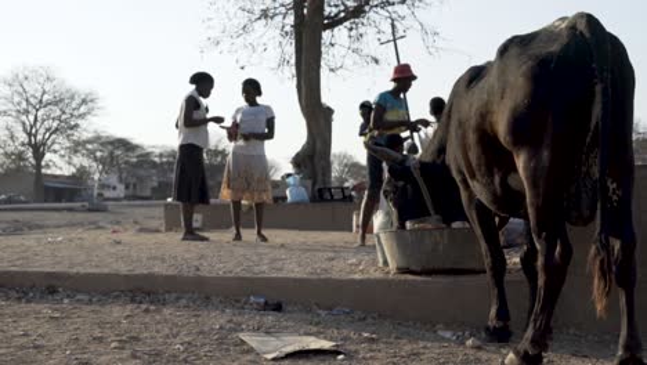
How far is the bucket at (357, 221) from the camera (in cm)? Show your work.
Edge pixels: (356, 210), (356, 233)
Real size: about 30.5 cm
Size in pixels = 233 - 210 = 23 px
Focal length: about 880 px
Distance from the camera = focal length * real size / size in pixels = 880 * 30.5 / 23 = 1167.0 cm
